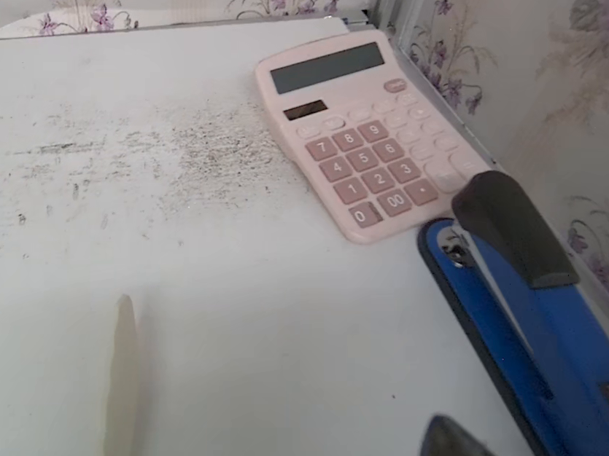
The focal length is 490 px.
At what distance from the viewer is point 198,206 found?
1.068 feet

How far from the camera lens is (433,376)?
0.291 m

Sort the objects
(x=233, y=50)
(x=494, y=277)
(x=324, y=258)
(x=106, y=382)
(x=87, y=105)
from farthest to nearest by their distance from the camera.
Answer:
(x=233, y=50) > (x=87, y=105) > (x=324, y=258) > (x=494, y=277) > (x=106, y=382)

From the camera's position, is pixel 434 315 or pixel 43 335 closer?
pixel 43 335

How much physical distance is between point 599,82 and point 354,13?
257mm

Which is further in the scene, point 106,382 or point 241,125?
point 241,125

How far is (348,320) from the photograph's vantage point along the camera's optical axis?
0.299m

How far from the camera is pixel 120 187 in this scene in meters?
0.321

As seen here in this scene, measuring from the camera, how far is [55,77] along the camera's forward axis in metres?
0.384

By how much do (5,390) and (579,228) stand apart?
1.335ft

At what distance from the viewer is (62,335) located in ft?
0.819

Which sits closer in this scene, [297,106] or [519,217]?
[519,217]

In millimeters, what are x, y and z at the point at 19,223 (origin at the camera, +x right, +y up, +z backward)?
(-183, 1, -285)

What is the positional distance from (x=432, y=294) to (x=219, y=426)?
14.6 centimetres

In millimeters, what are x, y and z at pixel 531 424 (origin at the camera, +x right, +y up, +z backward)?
(99, -83, -282)

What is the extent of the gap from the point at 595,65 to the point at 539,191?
0.329ft

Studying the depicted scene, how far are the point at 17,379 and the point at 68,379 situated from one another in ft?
0.086

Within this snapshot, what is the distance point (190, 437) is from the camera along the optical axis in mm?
240

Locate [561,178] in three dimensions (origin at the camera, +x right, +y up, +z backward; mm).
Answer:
(185, 40, -441)

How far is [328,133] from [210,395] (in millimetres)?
190

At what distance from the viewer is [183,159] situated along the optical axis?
0.350 meters

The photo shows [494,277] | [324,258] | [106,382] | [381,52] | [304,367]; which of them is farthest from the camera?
[381,52]

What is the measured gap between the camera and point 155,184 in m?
0.330
